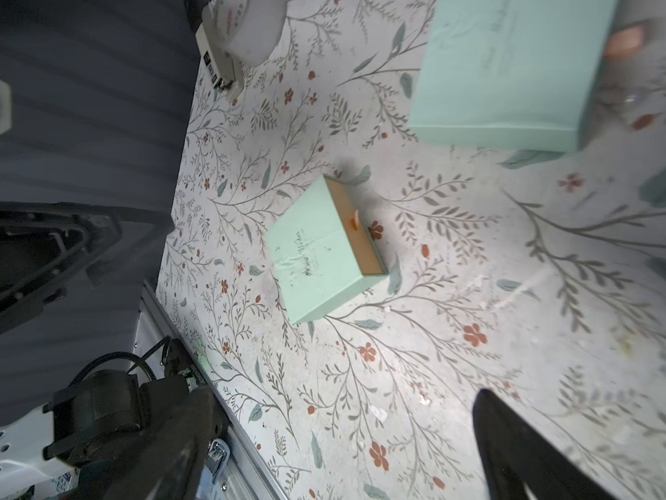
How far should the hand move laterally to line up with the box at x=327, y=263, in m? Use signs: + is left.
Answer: 0.015
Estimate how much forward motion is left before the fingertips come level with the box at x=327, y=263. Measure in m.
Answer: 0.130
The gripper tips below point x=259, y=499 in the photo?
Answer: no
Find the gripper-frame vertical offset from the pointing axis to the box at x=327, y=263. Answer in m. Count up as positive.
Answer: -0.023
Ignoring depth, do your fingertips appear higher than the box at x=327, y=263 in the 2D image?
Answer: no
